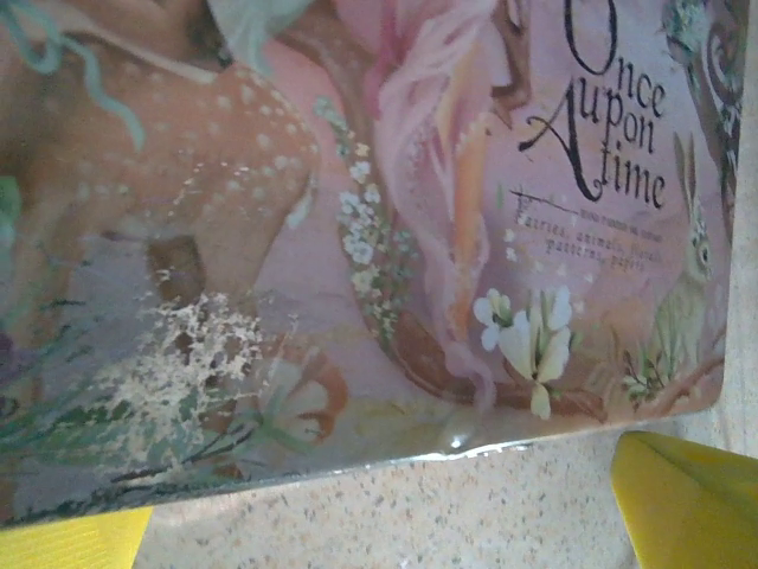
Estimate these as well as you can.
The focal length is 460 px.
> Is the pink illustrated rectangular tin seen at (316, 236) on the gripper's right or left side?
left
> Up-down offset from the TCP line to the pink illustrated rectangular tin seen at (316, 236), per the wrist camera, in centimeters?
4.6 up
